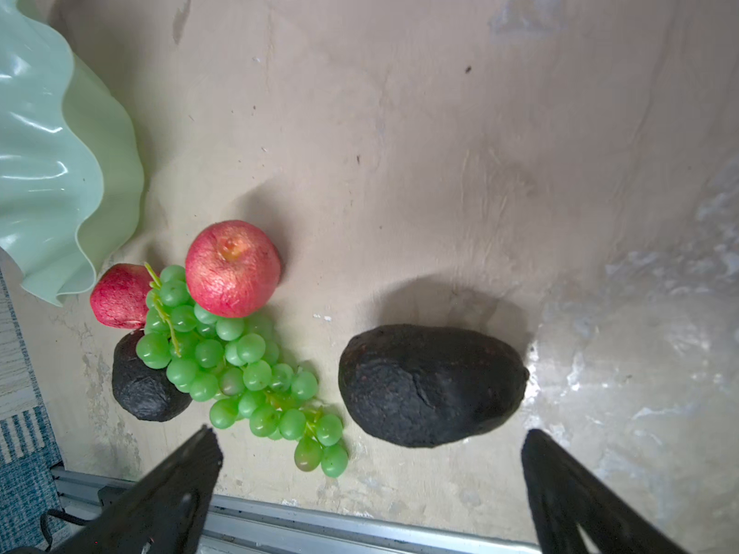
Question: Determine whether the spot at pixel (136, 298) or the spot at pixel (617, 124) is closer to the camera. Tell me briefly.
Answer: The spot at pixel (617, 124) is the nearer one.

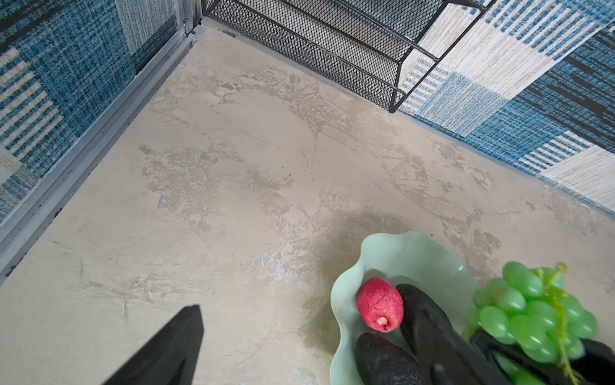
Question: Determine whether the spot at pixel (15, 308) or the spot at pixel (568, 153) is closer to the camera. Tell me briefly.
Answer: The spot at pixel (15, 308) is the nearer one.

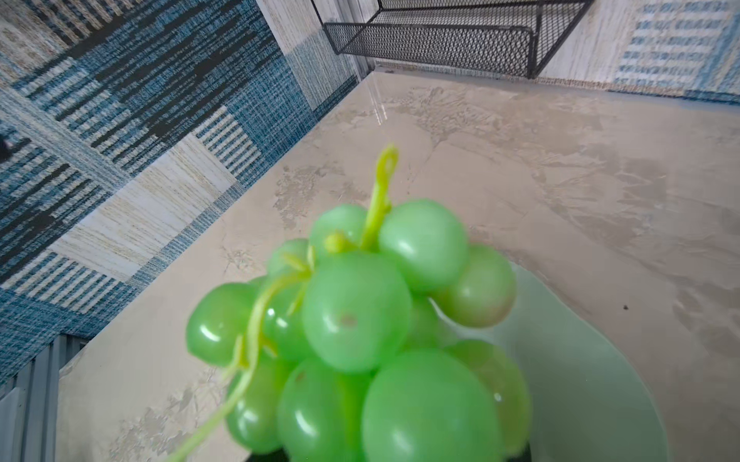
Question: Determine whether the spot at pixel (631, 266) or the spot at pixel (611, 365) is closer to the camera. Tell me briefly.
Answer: The spot at pixel (611, 365) is the nearer one.

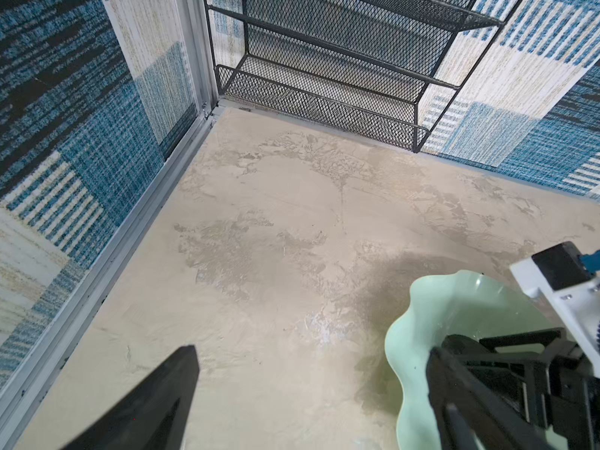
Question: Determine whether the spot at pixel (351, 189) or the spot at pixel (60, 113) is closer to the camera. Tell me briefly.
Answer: The spot at pixel (60, 113) is the nearer one.

